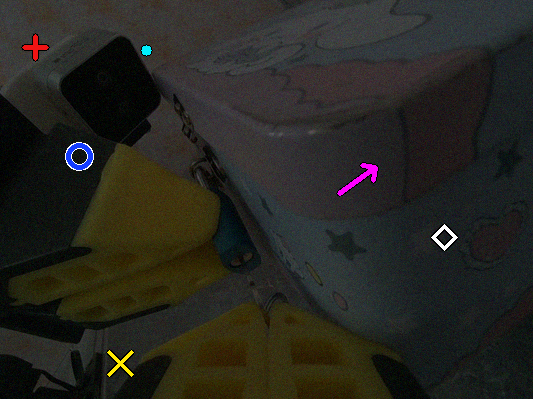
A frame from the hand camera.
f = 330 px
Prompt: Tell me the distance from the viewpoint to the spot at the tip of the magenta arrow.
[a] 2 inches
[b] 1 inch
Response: a

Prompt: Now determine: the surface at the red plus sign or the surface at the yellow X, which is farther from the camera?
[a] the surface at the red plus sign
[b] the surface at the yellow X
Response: a

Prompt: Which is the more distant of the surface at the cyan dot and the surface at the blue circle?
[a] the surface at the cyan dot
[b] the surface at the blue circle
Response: a

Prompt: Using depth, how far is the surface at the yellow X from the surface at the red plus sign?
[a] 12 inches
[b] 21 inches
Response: b

